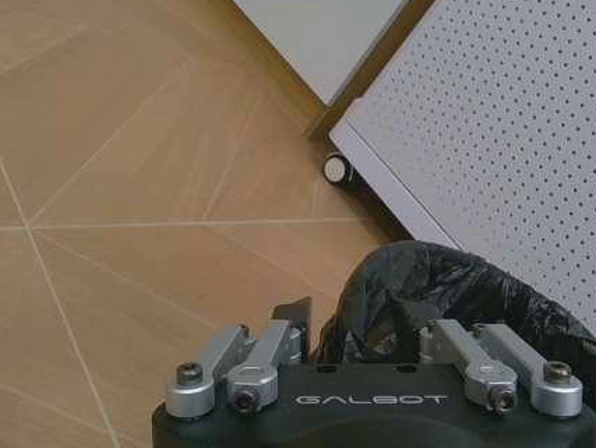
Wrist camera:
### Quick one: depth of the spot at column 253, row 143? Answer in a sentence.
The distance between the lens and the spot at column 253, row 143 is 87.5 cm.

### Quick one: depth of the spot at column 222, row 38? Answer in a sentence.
The distance between the lens and the spot at column 222, row 38 is 113.2 cm.

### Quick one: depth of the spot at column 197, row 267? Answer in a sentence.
The distance between the lens and the spot at column 197, row 267 is 59.6 cm.

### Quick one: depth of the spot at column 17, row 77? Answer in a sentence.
The distance between the lens and the spot at column 17, row 77 is 65.4 cm.

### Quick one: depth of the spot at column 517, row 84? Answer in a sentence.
The distance between the lens and the spot at column 517, row 84 is 71.7 cm.

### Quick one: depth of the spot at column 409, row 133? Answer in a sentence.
The distance between the lens and the spot at column 409, row 133 is 82.5 cm.

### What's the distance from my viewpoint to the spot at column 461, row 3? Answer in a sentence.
The depth of the spot at column 461, row 3 is 76.6 cm.

